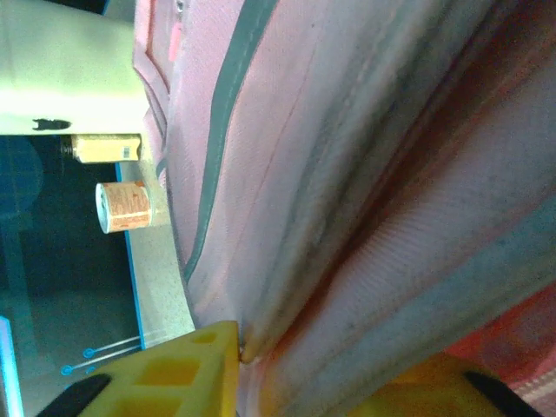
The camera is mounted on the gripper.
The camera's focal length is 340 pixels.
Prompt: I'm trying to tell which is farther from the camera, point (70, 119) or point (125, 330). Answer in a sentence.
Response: The farther one is point (125, 330).

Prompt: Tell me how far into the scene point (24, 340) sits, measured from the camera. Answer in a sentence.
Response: The depth is 59.9 cm.

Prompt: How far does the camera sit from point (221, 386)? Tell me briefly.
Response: Close to 6.8 cm.

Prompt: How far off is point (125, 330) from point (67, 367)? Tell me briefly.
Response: Around 11.5 cm, point to point.

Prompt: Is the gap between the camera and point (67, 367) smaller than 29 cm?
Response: no

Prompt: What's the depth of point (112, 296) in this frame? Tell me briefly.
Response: Looks like 69.0 cm.

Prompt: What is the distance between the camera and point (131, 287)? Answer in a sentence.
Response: It's 71.3 cm away.

